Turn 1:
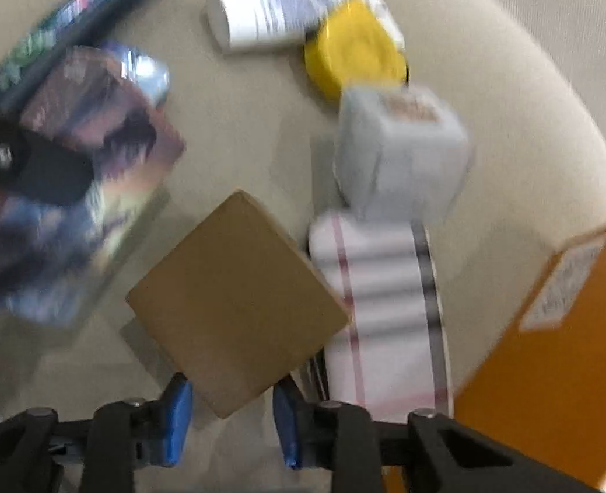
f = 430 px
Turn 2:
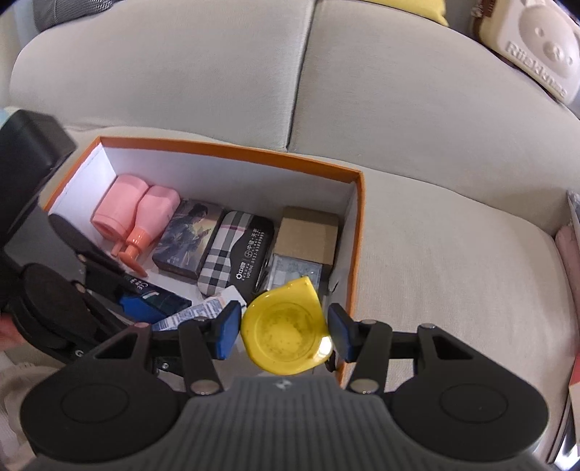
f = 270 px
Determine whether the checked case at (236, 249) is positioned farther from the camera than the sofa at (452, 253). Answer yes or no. no
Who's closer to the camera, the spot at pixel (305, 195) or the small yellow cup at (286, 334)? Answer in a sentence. Between the spot at pixel (305, 195) and the small yellow cup at (286, 334), the lens is nearest to the small yellow cup at (286, 334).
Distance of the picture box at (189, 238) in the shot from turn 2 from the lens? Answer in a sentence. Relative to the camera, the picture box at (189, 238) in the shot from turn 2 sits at a depth of 0.300 m.
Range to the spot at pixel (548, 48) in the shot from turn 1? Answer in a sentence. Along the camera's viewing axis, the spot at pixel (548, 48) in the shot from turn 1 is 0.337 m out.
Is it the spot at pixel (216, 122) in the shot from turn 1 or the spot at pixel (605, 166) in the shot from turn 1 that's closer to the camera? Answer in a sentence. From the camera's viewpoint, the closer of the spot at pixel (216, 122) in the shot from turn 1 and the spot at pixel (605, 166) in the shot from turn 1 is the spot at pixel (216, 122) in the shot from turn 1.
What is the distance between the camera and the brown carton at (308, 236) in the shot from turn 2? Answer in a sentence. The camera depth at the brown carton at (308, 236) in the shot from turn 2 is 0.291 m.
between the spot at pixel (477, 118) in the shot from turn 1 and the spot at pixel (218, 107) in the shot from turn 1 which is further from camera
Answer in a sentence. From the camera's viewpoint, the farther of the spot at pixel (477, 118) in the shot from turn 1 and the spot at pixel (218, 107) in the shot from turn 1 is the spot at pixel (477, 118) in the shot from turn 1.
